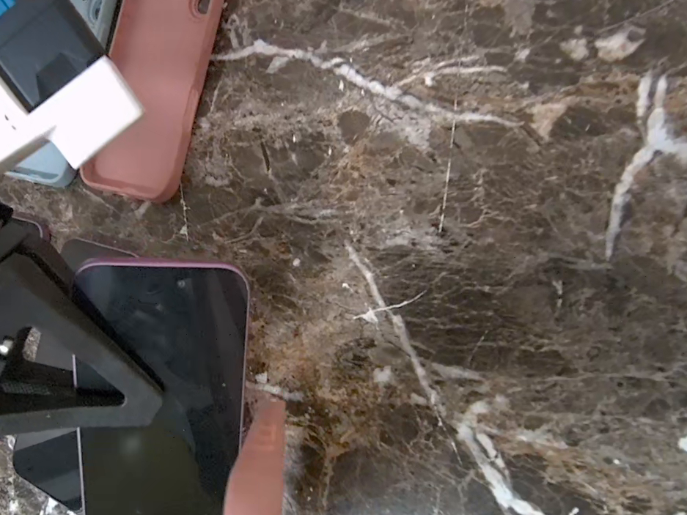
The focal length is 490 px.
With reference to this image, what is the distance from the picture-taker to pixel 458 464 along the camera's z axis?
215 millimetres

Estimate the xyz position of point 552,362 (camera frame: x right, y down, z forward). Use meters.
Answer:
(0.082, 0.041, 0.213)

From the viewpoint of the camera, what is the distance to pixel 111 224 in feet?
0.96

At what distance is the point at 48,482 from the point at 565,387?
0.28m

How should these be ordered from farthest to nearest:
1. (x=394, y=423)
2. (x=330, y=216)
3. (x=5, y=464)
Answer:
1. (x=5, y=464)
2. (x=330, y=216)
3. (x=394, y=423)

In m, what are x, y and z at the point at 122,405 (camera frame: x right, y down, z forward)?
(-0.089, 0.056, 0.182)

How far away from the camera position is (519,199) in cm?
23.0

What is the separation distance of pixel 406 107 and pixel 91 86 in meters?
0.15

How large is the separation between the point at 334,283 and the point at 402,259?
34 mm

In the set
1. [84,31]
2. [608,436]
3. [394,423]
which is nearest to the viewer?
[84,31]

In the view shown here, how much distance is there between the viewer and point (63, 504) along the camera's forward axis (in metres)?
0.26

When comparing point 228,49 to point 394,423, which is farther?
point 228,49

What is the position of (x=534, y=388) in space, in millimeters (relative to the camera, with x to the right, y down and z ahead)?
(75, 51, 213)

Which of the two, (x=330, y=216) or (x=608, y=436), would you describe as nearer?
(x=608, y=436)

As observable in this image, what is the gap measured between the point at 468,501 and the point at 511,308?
7.8 cm

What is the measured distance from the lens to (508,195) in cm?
23.1

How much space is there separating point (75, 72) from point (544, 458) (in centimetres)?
21.7

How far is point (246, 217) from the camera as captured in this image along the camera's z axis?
26.6 cm

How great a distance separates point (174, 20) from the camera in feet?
0.99

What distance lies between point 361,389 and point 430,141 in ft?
0.37

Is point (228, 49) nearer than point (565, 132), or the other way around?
point (565, 132)

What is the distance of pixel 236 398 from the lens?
0.20 metres

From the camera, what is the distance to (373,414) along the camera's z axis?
22.7 centimetres
